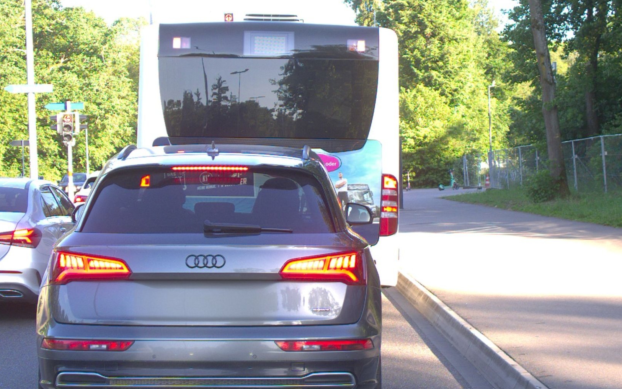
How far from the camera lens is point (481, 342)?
34.7ft

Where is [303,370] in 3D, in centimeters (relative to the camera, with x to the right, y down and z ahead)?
(-4, 86, 647)

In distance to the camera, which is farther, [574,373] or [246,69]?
[246,69]

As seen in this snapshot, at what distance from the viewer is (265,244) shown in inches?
261

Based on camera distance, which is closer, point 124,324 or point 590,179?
point 124,324

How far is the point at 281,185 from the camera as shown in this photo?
6.97 meters

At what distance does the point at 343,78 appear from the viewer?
12.3m

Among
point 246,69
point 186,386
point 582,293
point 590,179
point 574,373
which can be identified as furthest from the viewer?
point 590,179

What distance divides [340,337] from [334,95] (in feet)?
19.7

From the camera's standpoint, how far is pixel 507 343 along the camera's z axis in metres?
10.2

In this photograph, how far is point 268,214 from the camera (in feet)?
22.1

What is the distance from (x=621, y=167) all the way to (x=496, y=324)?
34944 mm

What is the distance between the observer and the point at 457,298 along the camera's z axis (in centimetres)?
1347

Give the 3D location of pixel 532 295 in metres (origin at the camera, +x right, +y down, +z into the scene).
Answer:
(2.30, 1.04, 13.63)

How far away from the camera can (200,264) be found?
21.6 feet

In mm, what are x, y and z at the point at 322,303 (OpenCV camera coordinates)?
(56, 547, 6610)

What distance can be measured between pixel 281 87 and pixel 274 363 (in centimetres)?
609

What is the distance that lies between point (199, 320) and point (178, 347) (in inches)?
7.3

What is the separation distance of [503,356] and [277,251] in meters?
3.45

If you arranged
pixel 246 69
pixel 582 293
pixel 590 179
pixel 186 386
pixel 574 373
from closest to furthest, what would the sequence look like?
pixel 186 386, pixel 574 373, pixel 246 69, pixel 582 293, pixel 590 179

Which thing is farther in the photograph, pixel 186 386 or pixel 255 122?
pixel 255 122

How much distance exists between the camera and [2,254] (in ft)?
39.9

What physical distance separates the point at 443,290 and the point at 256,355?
26.8ft
